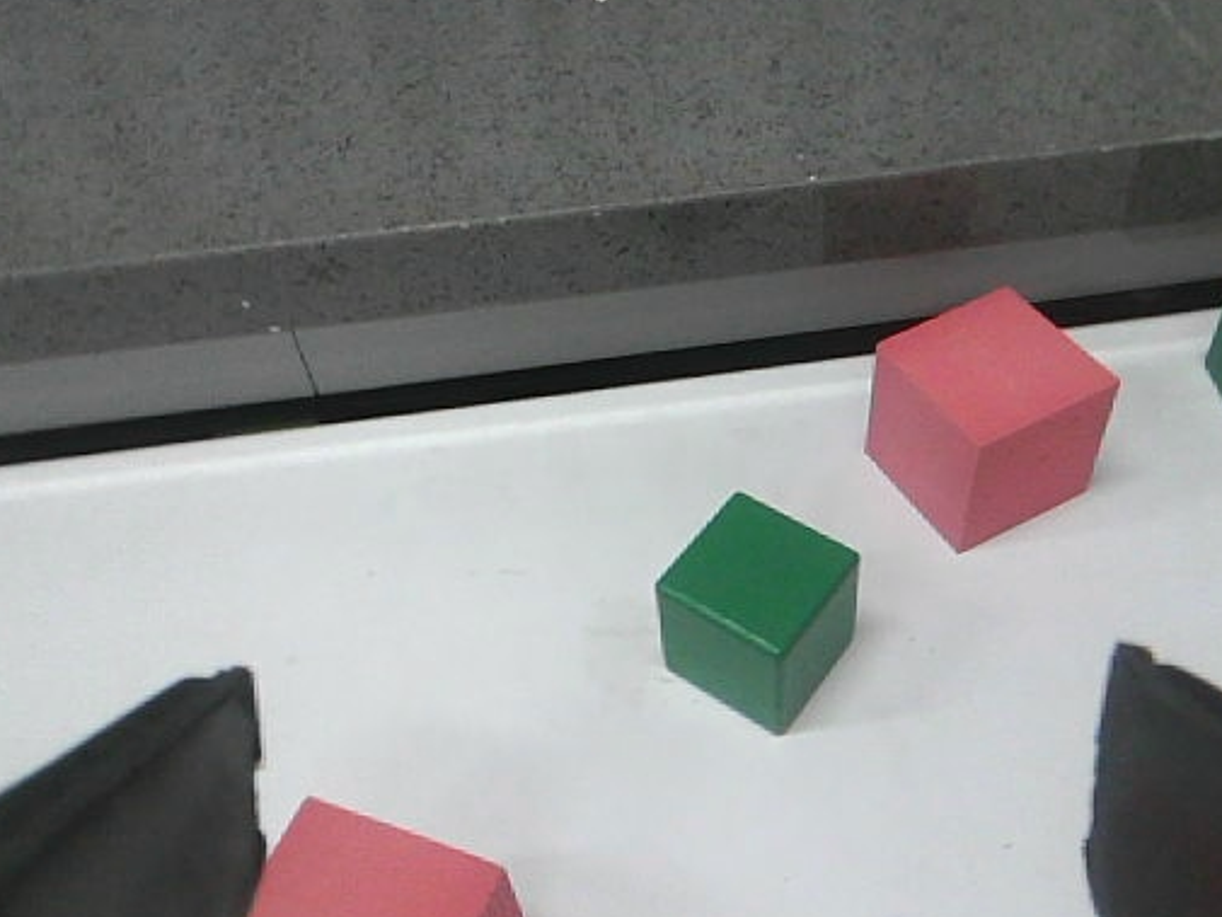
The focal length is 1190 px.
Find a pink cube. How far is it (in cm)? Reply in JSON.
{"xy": [993, 405], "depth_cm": 40.4}
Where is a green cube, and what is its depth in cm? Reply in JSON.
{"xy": [756, 603], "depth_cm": 37.2}
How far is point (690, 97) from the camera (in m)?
0.47
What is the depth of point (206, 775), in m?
0.10
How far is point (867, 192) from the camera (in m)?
0.44
